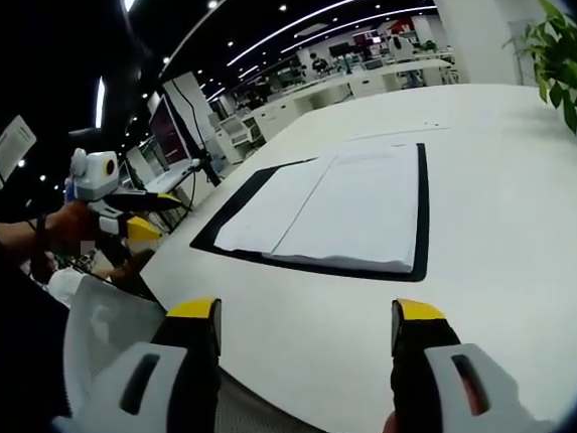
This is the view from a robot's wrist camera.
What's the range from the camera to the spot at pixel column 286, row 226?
~0.341 m.
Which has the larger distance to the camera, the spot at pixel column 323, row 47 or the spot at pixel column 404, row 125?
The spot at pixel column 323, row 47.
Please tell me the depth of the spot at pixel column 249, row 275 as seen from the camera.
~0.305 m.
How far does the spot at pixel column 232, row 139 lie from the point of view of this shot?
~3.332 m.
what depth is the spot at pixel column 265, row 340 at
~0.207 m.
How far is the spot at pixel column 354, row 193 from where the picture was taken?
~0.320 m.
